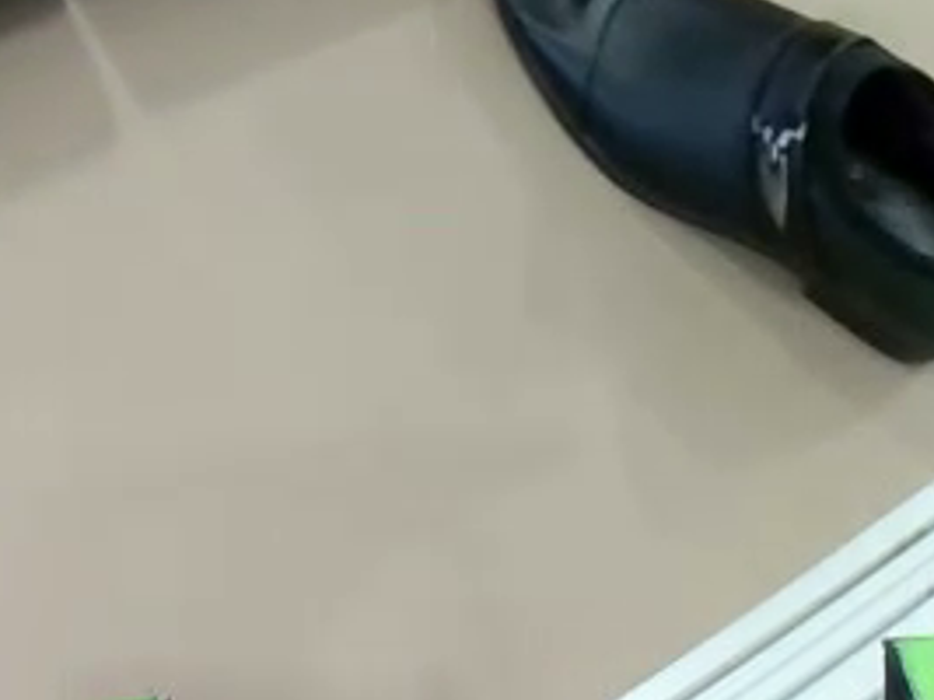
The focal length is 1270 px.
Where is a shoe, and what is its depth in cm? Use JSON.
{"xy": [760, 124], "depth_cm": 48.7}
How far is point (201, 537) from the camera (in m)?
0.475
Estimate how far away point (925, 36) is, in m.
0.600
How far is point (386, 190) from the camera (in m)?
0.524
